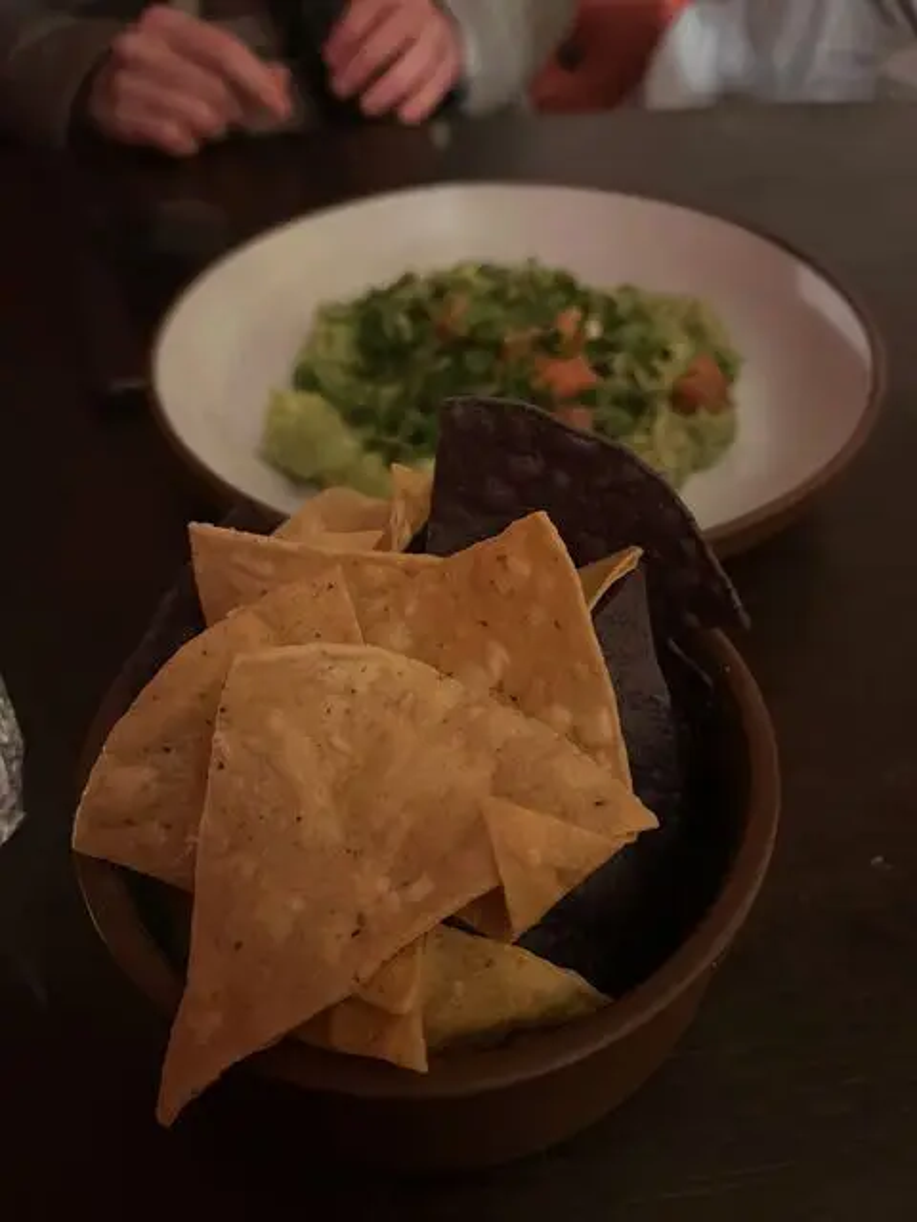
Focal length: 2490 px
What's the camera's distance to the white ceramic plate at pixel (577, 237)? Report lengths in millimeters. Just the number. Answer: 820
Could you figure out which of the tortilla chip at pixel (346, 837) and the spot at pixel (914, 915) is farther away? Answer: spot at pixel (914, 915)
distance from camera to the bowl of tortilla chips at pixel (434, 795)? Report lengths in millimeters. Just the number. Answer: 440
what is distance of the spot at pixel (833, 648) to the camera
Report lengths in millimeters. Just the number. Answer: 613
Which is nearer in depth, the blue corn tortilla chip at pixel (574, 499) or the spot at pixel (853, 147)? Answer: blue corn tortilla chip at pixel (574, 499)
